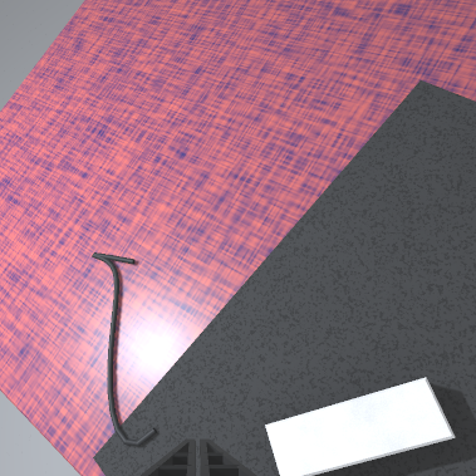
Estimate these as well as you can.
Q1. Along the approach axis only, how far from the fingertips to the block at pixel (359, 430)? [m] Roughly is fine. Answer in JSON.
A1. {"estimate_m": 0.19}

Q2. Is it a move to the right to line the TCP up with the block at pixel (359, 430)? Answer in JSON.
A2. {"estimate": true}

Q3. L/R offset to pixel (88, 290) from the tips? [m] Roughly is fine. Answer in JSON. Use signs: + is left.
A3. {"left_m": 0.10}

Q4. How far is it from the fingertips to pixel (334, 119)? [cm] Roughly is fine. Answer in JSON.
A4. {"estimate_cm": 38}

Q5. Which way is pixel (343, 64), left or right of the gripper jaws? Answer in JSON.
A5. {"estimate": "right"}

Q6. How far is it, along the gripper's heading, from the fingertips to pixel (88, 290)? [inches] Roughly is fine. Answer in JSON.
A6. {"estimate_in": 13}

